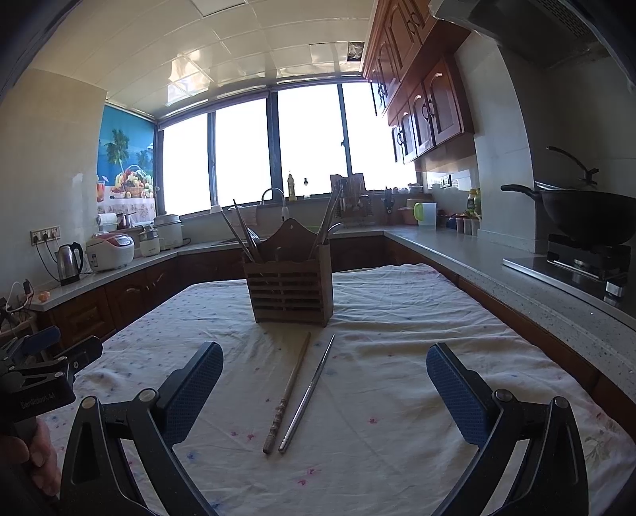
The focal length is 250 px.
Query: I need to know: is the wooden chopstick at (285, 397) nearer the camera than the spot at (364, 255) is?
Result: Yes.
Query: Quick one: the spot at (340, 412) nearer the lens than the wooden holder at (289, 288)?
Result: Yes.
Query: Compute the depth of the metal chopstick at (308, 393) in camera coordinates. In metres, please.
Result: About 0.247 metres.
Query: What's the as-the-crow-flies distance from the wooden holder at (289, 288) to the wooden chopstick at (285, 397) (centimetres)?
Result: About 20.6 centimetres.
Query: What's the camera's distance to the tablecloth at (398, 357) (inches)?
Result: About 11.7 inches.
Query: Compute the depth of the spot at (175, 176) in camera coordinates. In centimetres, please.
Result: About 211.3 centimetres.
